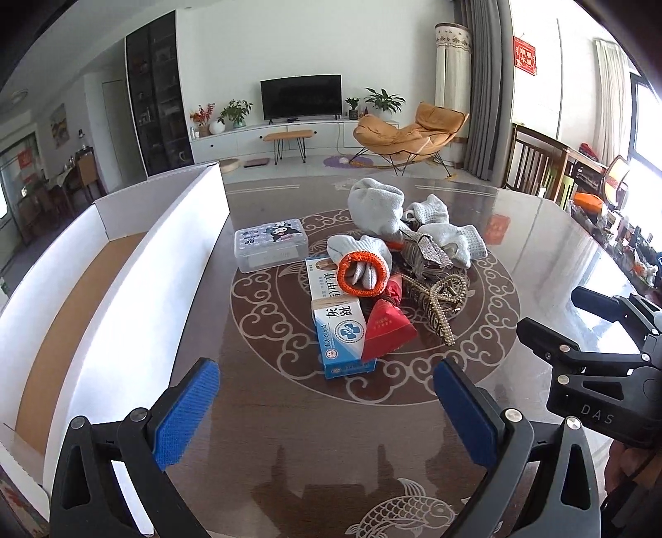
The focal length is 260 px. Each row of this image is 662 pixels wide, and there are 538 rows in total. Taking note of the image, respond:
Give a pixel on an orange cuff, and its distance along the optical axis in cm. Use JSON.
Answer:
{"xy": [360, 265], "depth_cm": 21.6}

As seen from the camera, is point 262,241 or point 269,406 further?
point 262,241

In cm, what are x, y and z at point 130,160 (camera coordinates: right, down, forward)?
(-290.4, -189.9, 263.5)

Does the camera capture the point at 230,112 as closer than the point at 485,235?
No

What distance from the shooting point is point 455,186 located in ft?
1.715

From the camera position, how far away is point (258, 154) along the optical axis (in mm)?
2486

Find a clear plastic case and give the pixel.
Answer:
[271, 244]

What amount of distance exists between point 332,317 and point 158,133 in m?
3.518

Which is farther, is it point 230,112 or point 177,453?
point 230,112

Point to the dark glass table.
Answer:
(538,248)

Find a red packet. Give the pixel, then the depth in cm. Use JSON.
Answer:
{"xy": [384, 331], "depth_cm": 18.2}

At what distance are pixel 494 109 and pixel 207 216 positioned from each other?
261.1 centimetres

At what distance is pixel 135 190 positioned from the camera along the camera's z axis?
1.156 ft

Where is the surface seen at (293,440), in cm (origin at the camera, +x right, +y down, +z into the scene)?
(-2.3, 11.2, 16.3)

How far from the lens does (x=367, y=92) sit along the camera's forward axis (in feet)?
6.998

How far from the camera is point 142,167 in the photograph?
8.753ft

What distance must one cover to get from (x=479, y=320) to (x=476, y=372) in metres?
0.066

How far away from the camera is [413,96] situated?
2095 mm

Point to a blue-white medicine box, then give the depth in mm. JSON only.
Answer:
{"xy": [341, 331], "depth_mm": 202}

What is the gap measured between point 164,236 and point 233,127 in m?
2.942

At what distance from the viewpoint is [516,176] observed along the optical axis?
5.493ft

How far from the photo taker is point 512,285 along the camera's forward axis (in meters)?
0.271

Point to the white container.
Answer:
[103,289]
